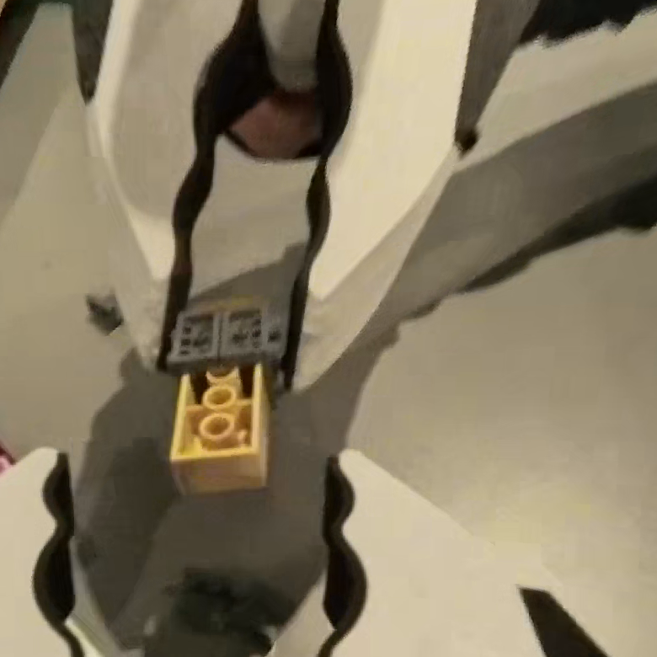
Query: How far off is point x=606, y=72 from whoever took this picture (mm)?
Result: 417 mm
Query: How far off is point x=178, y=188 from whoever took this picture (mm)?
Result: 146 mm
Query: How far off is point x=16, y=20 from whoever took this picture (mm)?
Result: 500 mm
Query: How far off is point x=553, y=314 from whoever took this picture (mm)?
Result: 300 mm
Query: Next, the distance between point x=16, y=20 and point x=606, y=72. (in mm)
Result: 370 mm
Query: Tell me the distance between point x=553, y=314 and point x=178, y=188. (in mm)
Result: 195 mm
